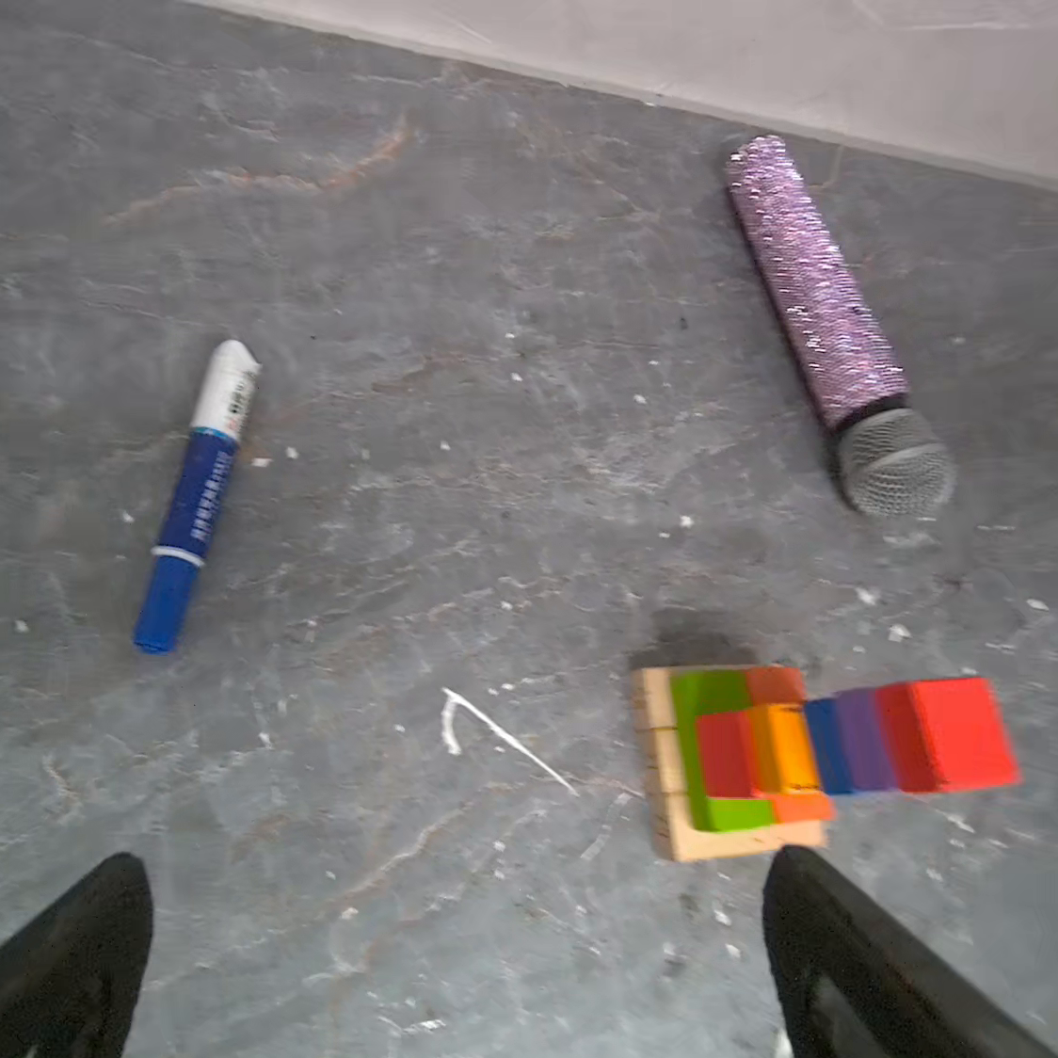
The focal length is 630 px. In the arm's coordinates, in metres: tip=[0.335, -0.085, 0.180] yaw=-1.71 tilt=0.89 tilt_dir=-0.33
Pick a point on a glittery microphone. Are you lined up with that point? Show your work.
Glittery microphone: pixel (821, 294)
Where the gripper would land if lowered straight down: (354, 854)
Error right in the image ~ 0.248 m
Error up in the image ~ 0.272 m
Image right, in the arm's axes = (cos(yaw), sin(yaw)) = (cos(-1.71), sin(-1.71)) = (-0.139, -0.990)
Image up, in the arm's axes = (-sin(yaw), cos(yaw)) = (0.990, -0.139)
Move = error right * image right + error up * image up = 0.248 * (-0.139, -0.990) + 0.272 * (0.990, -0.139) = (0.235, -0.283) m
New position = tip + move = (0.335, -0.085) + (0.235, -0.283) = (0.570, -0.368) m
Distance to move = sqrt(0.235**2 + (-0.283)**2) = 0.368 m
Lined up (within 0.02 m)? 0.368 >= 0.02, so no
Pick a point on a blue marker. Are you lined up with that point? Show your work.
Blue marker: pixel (200, 501)
Where the gripper would land if lowered straight down: (354, 854)
Error right in the image ~ -0.071 m
Error up in the image ~ 0.122 m
Image right, in the arm's axes = (cos(yaw), sin(yaw)) = (cos(-1.71), sin(-1.71)) = (-0.139, -0.990)
Image up, in the arm's axes = (-sin(yaw), cos(yaw)) = (0.990, -0.139)
Move = error right * image right + error up * image up = -0.071 * (-0.139, -0.990) + 0.122 * (0.990, -0.139) = (0.131, 0.053) m
New position = tip + move = (0.335, -0.085) + (0.131, 0.053) = (0.466, -0.032) m
Distance to move = sqrt(0.131**2 + 0.053**2) = 0.141 m
Lined up (within 0.02 m)? 0.141 >= 0.02, so no
